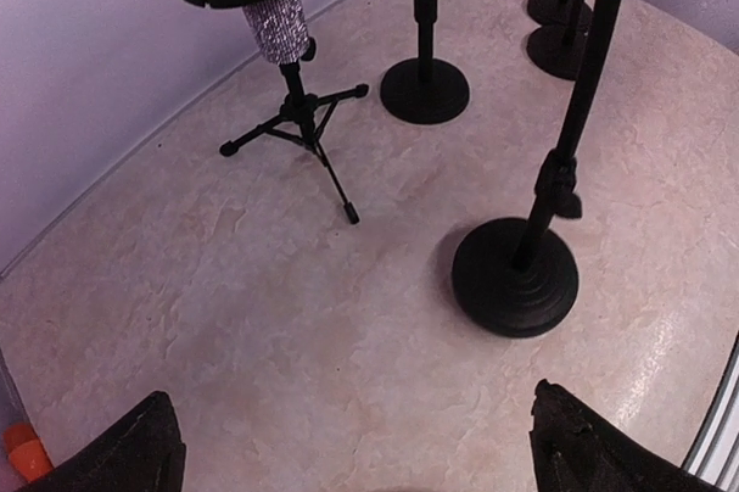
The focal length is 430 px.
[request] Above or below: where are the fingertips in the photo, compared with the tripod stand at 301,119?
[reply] below
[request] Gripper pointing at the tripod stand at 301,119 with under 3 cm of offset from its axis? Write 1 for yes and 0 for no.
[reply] 0
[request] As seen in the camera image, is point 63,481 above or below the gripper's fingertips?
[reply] below
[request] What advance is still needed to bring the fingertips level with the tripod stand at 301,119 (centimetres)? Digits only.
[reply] 36.3
